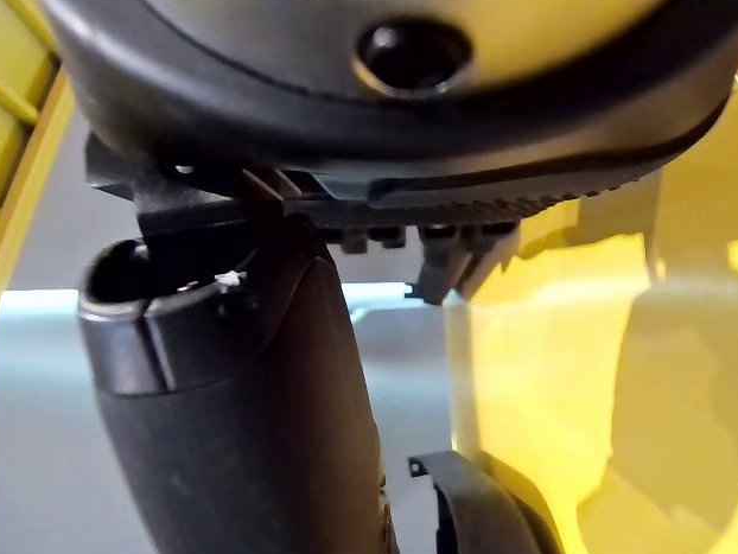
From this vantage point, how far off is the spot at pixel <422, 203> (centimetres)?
7.2 centimetres
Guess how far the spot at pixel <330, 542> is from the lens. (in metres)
0.069 metres
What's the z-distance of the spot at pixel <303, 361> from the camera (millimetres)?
60 millimetres
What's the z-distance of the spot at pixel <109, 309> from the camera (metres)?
0.047 metres
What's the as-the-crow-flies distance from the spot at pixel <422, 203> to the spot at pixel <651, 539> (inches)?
4.5 inches
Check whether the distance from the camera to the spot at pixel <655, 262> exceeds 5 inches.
No
